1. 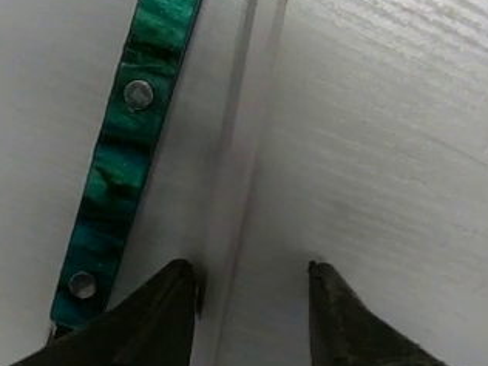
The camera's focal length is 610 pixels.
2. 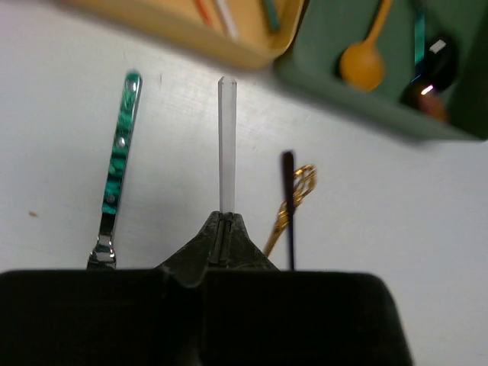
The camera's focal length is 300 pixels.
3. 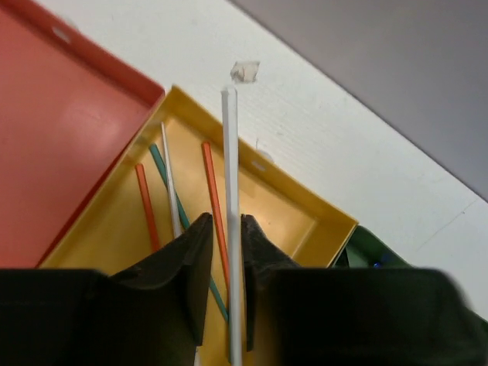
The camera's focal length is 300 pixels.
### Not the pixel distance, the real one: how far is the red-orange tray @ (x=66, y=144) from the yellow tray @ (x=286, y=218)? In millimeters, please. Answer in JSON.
{"result_mm": 212}

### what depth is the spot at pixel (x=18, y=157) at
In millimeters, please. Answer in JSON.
{"result_mm": 248}

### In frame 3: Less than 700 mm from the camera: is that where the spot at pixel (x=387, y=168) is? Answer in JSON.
{"result": true}

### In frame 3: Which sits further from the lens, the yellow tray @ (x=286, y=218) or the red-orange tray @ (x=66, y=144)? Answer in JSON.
{"result": "yellow tray"}

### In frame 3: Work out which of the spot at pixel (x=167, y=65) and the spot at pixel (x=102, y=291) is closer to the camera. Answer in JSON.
{"result": "spot at pixel (x=102, y=291)"}

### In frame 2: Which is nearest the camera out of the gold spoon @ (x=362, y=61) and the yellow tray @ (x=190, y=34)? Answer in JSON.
{"result": "yellow tray"}

